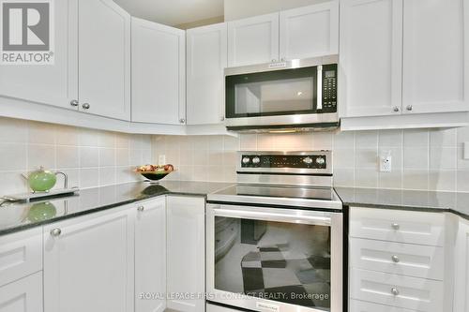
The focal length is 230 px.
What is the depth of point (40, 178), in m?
1.318
